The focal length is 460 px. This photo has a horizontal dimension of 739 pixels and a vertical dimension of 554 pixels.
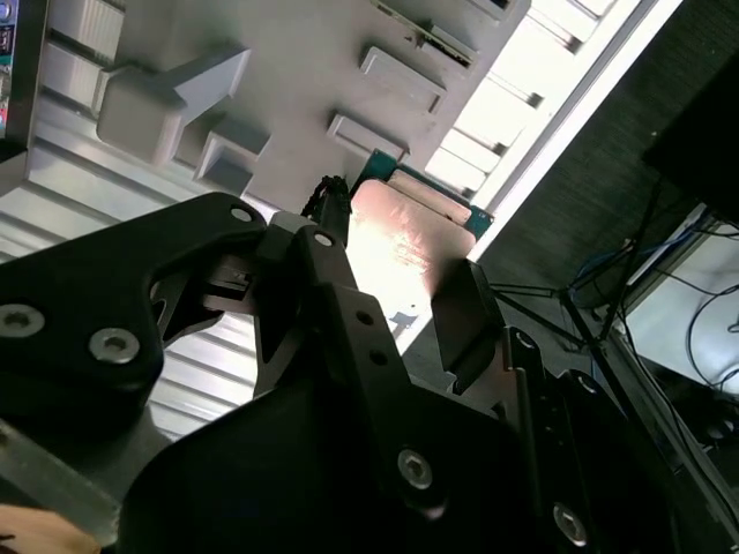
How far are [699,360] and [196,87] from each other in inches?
64.29

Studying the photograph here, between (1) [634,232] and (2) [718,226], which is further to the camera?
(1) [634,232]

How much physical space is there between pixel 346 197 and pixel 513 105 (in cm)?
22.4

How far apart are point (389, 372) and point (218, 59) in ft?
0.785

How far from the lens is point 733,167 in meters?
0.963

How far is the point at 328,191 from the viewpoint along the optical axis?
0.477 feet

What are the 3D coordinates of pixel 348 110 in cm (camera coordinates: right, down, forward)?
(-1.4, -11.1, 31.2)

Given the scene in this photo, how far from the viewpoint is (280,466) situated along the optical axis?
0.064 meters

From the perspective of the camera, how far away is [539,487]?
7.3 centimetres

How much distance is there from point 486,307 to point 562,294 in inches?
49.17

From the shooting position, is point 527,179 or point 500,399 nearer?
point 500,399

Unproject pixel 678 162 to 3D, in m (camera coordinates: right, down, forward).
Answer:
(0.758, -0.272, 1.104)

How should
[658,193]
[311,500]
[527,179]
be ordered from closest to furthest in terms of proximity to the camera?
[311,500] < [527,179] < [658,193]

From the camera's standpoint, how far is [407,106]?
0.307 metres

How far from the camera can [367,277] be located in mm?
157

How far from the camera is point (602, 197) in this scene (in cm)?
125.8

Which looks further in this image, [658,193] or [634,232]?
[634,232]

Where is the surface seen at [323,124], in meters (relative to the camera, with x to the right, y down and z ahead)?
(-0.031, -0.104, 0.319)

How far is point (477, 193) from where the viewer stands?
352mm

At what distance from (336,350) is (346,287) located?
17 millimetres

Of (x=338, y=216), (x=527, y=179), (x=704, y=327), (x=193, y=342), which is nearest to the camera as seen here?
(x=338, y=216)

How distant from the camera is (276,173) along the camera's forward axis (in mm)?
339

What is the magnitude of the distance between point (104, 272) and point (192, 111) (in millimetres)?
184
